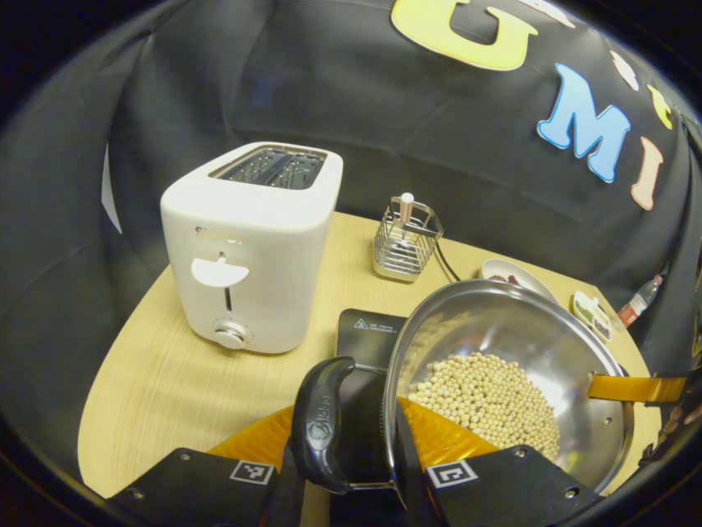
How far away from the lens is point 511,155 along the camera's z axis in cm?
47.9

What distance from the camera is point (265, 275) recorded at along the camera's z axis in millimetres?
182

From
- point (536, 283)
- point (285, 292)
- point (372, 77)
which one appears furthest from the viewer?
point (536, 283)

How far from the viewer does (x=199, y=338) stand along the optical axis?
0.790ft

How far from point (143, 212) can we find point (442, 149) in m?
0.752

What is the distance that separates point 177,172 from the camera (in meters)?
0.497

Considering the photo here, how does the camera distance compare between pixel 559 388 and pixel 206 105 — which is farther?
pixel 206 105

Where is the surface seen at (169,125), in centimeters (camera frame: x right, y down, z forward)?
(-41.7, -36.7, 41.8)

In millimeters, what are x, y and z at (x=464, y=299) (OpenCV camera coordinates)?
(99, 35, 212)

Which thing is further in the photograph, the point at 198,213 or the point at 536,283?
the point at 536,283

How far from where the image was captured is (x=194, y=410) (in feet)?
0.567

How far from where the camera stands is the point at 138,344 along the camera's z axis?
206mm

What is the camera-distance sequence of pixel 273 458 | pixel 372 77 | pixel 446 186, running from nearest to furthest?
pixel 273 458, pixel 372 77, pixel 446 186

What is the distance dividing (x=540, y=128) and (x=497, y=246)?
38.7cm

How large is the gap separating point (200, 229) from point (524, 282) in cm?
56.5

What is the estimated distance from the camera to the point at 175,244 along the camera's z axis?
16.4 centimetres

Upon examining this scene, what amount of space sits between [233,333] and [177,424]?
118 mm

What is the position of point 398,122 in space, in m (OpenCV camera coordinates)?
(0.093, -0.321, 0.452)

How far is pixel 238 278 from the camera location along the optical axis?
0.580ft

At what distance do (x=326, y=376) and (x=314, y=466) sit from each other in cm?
5.2

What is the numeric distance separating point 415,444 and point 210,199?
0.645 ft

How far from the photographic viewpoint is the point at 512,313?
0.763 ft

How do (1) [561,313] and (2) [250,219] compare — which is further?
(1) [561,313]
